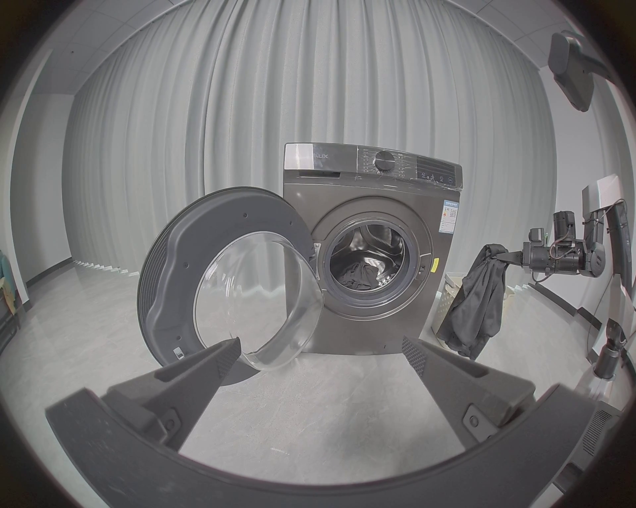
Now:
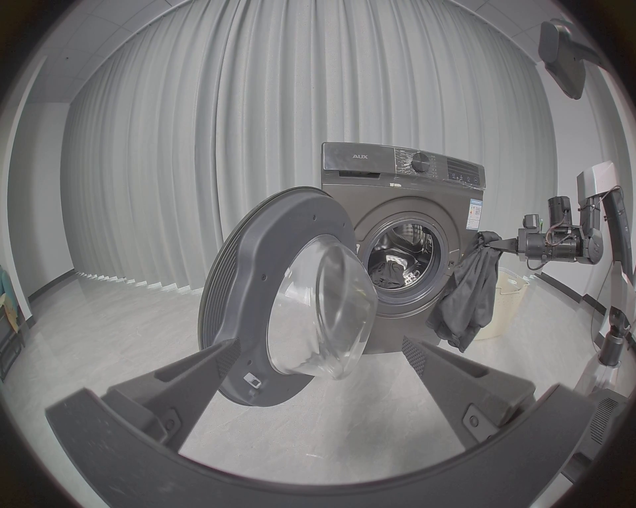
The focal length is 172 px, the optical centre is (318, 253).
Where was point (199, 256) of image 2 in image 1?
hidden
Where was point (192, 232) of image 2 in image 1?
hidden
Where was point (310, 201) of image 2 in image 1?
[240, 200]
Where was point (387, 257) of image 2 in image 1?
[364, 259]
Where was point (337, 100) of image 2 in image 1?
[322, 100]
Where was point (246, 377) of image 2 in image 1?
[175, 350]
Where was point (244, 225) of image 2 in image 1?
[176, 219]
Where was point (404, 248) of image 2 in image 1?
[382, 251]
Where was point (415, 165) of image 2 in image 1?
[378, 163]
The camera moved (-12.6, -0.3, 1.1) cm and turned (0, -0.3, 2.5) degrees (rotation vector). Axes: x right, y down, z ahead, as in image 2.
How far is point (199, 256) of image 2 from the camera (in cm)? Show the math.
Match in image 1: hidden, so can't triangulate
Estimated depth ≈ 110.7 cm
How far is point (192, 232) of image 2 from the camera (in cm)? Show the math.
Match in image 1: hidden, so can't triangulate
Estimated depth ≈ 104.8 cm
